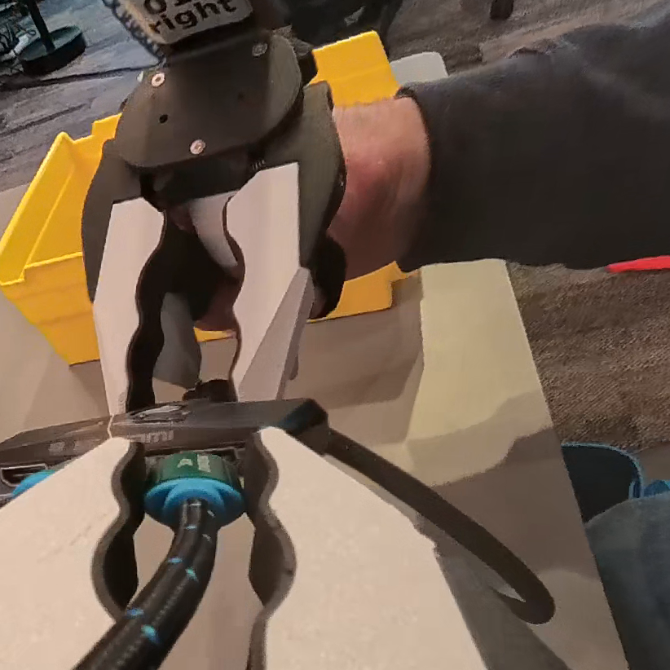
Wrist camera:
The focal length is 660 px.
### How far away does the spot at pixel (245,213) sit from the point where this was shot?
Around 9.3 inches

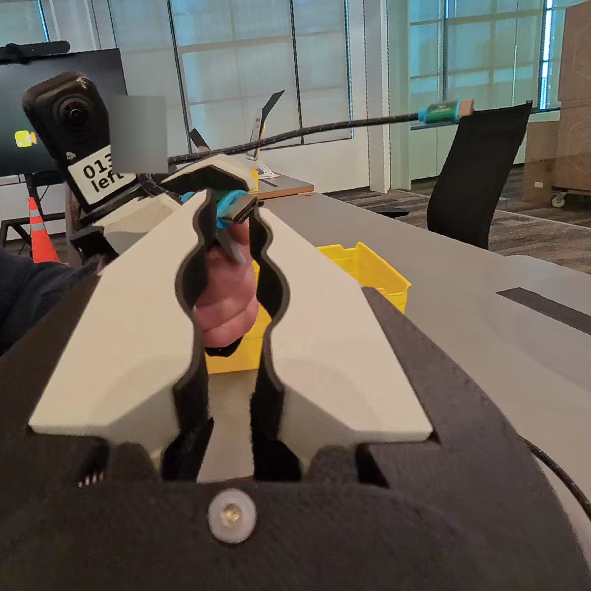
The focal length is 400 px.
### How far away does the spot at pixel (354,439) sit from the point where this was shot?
Around 2.7 inches

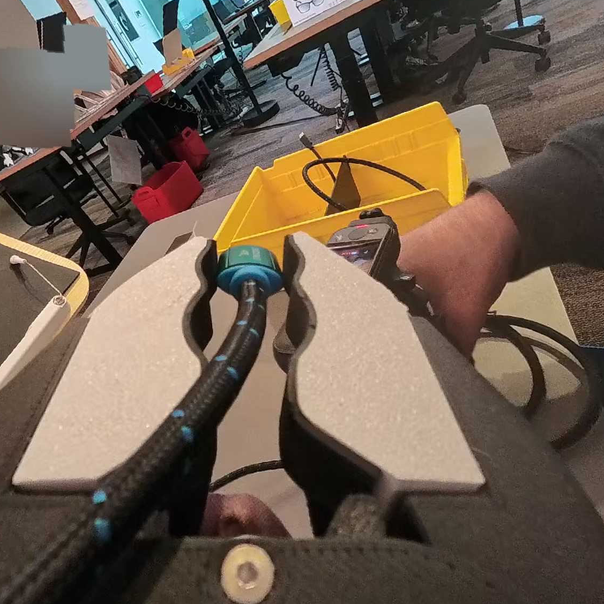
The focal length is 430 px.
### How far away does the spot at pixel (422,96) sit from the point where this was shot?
Around 105.5 inches

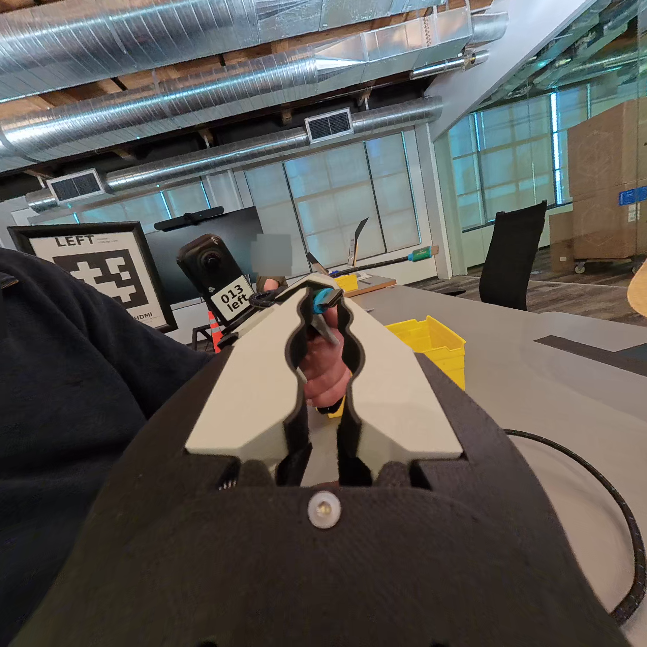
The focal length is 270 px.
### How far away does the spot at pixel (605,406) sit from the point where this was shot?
Around 15.5 inches

